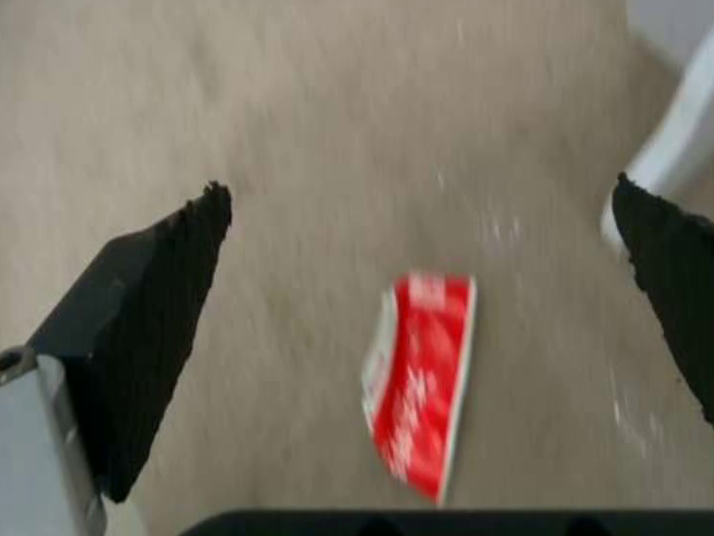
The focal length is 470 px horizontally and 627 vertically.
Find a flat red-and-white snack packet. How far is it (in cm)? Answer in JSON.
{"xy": [424, 378], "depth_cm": 45.7}
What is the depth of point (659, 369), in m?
0.391
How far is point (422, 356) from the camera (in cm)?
46.2
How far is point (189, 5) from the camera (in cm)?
91.1
